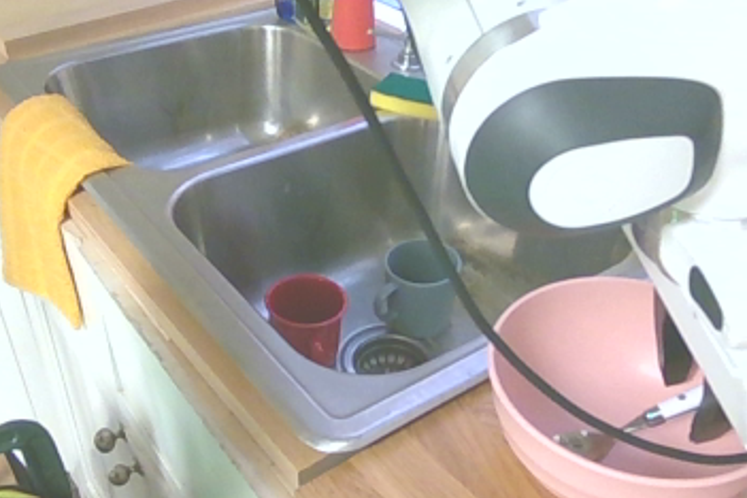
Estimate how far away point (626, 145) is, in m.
0.342
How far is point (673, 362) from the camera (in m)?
0.574
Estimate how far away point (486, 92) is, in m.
0.357
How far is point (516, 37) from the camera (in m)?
0.364
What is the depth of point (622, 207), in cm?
36.5
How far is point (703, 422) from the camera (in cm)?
52.1
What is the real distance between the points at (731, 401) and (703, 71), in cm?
19.1
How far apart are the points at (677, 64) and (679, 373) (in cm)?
30.6
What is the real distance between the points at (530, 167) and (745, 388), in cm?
16.2
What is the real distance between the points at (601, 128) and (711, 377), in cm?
20.0
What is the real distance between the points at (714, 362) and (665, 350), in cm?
11.2
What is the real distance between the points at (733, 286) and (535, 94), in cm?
14.0
